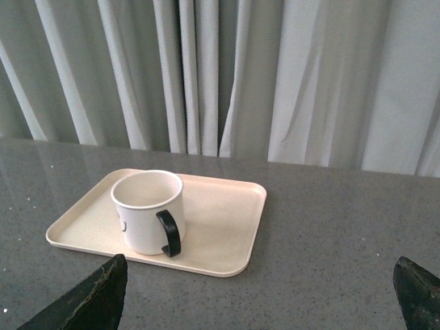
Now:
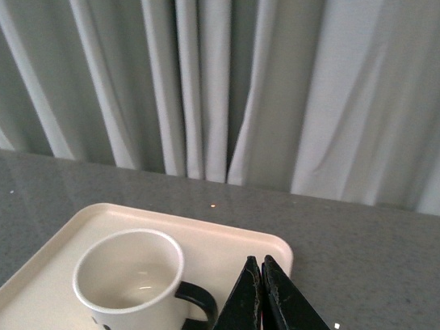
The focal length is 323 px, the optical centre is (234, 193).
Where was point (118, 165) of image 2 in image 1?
[132, 147]
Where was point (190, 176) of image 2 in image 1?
[190, 153]
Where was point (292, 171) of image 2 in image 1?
[268, 144]
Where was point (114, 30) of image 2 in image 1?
[133, 42]
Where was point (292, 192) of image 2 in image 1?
[268, 160]
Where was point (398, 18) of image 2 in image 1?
[326, 28]
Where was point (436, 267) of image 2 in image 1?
[368, 199]
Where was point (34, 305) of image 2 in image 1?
[86, 226]
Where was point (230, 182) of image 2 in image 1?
[221, 155]
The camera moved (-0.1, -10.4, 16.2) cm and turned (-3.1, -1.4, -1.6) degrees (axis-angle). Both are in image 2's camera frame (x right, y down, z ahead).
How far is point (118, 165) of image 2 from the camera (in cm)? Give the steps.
In image 1: (132, 147)
Lens distortion: small
Corrected for the turn = (132, 147) rotated by (3.1, 1.4, 1.6) degrees = (141, 127)
Shift in y = 127 - 165 = -38 px
Pixels from centre = 127 - 193 = -66 px
Depth = (focal length · move down - pixels from centre · move ahead) / shift = (323 · (-10.4) - (-66) · 16.2) / (-38) = (-3359.2 - (-1069.2)) / (-38) = -2290 / (-38) = 60.3 cm
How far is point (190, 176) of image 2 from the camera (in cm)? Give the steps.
In image 1: (190, 153)
Lens distortion: small
Corrected for the turn = (190, 153) rotated by (3.1, 1.4, 1.6) degrees = (199, 134)
Shift in y = 134 - 176 = -42 px
Pixels from centre = 134 - 193 = -59 px
Depth = (focal length · move down - pixels from centre · move ahead) / shift = (323 · (-10.4) - (-59) · 16.2) / (-42) = (-3359.2 - (-955.8)) / (-42) = -2403.4 / (-42) = 57.2 cm
